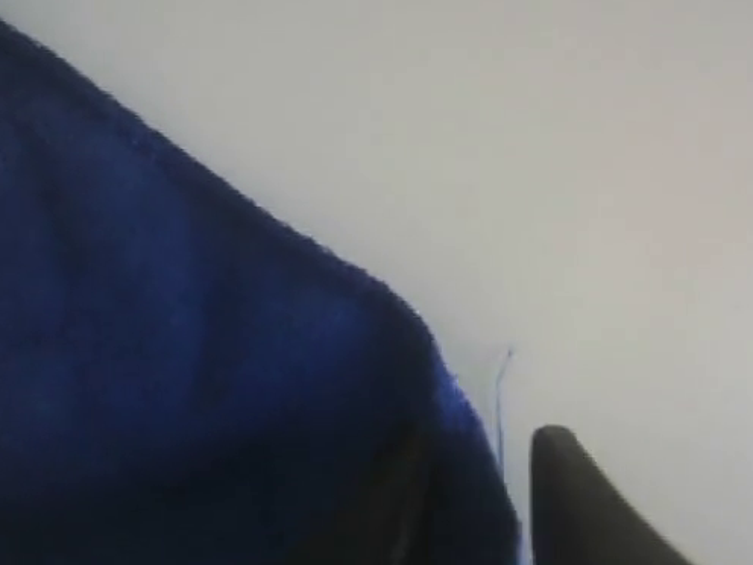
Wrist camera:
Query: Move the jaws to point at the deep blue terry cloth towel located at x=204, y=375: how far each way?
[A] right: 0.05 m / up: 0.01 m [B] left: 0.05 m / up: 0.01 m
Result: [B] left: 0.05 m / up: 0.01 m
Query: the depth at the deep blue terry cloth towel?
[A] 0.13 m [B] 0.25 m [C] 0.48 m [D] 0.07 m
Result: [A] 0.13 m
